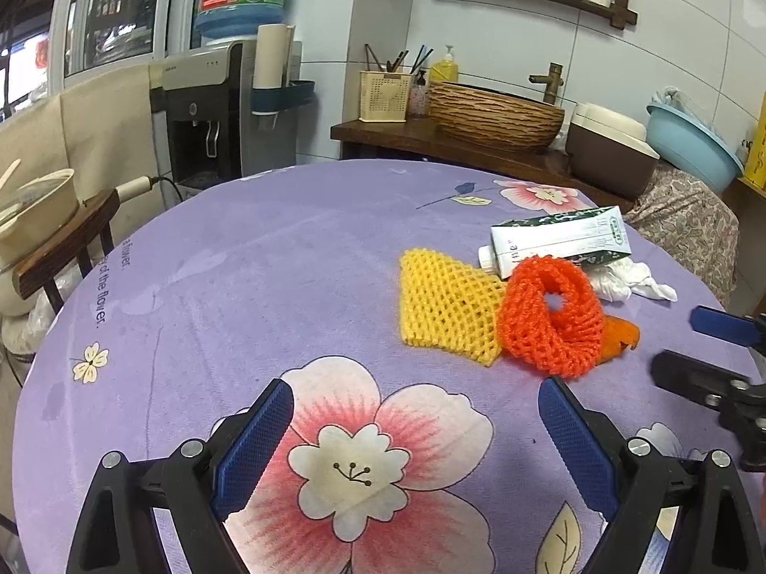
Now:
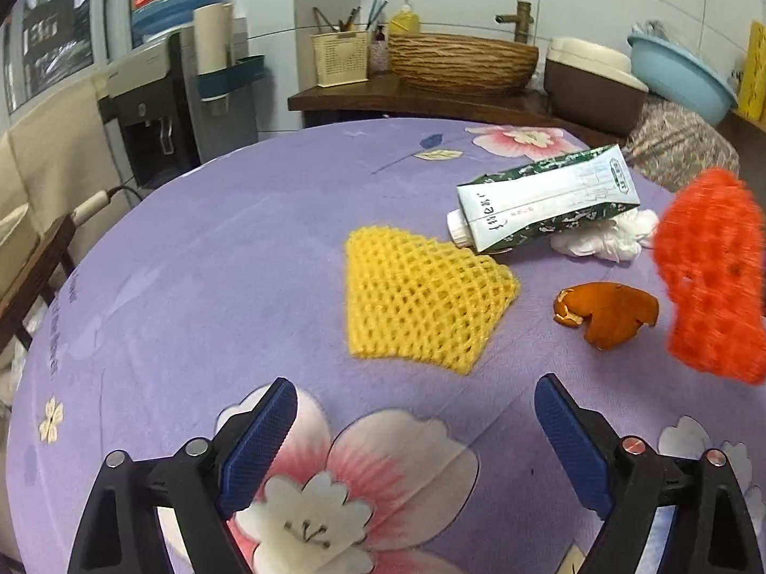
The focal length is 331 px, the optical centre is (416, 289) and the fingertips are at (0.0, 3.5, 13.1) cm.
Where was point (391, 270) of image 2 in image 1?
[437, 283]
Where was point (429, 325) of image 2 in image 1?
[463, 326]
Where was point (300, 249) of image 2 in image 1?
[356, 258]
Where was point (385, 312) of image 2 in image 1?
[431, 313]
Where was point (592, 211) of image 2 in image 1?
[592, 256]
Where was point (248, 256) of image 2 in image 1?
[310, 257]
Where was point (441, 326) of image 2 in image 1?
[473, 328]
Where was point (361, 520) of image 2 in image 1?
[399, 464]
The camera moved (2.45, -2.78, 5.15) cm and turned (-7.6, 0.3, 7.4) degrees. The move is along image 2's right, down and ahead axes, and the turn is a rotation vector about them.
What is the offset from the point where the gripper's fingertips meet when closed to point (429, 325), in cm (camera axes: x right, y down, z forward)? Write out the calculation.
In image 1: (463, 326)
Lens distortion: small
With the camera's turn undone = (463, 326) rotated by (7.6, -0.3, -7.4) degrees = (463, 276)
Parallax in y = 276 - 325 = -49 px
Pixels from centre = 276 - 289 = -13 px
Depth = (focal length * move down - pixels from centre * move ahead) / parallax = (331 * (-2.78) - (-13) * 5.15) / (-49) = (-920.18 - (-66.95)) / (-49) = -853.23 / (-49) = 17.4 cm
Right of the camera = (x - centre x) * depth / focal length = (429 - 416) * 17.4 / 331 = 0.7 cm
Down from the camera = (y - centre y) * depth / focal length = (325 - 289) * 17.4 / 331 = 1.9 cm
Offset = (right, down, depth) - fingertips = (0.7, 1.9, 17.4) - (0.0, 3.5, 13.1) = (0.7, -1.6, 4.3) cm
Between the fingers? no
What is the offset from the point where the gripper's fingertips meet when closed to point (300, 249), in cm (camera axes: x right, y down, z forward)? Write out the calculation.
In image 1: (356, 258)
Lens distortion: too large to triangulate
Depth ≈ 22.5 cm
Right of the camera ≈ -8.3 cm
Down from the camera ≈ -2.9 cm
Offset = (right, down, depth) - fingertips = (-8.3, -2.9, 22.5) - (0.0, 3.5, 13.1) = (-8.3, -6.4, 9.4) cm
Between the fingers? no
